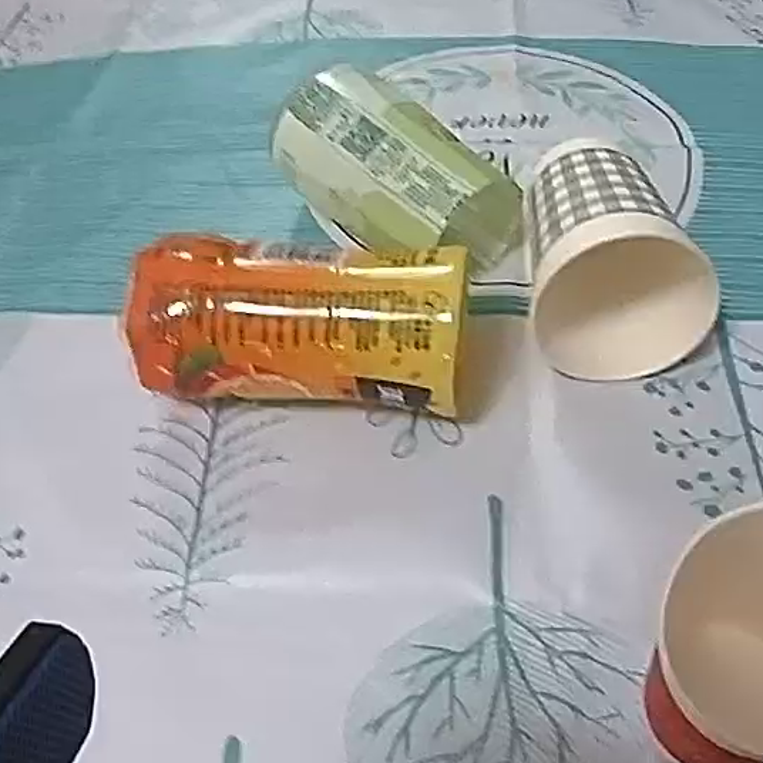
If I crop a thin strip at a time from the left side, which of the checked cup at (615, 282) or the green cup at (395, 168) stays in the picture longer? Answer: the checked cup
The arm must reach the checked cup at (615, 282), starting from the orange cup at (302, 332); which direction across the image is that, left or right? Answer: right
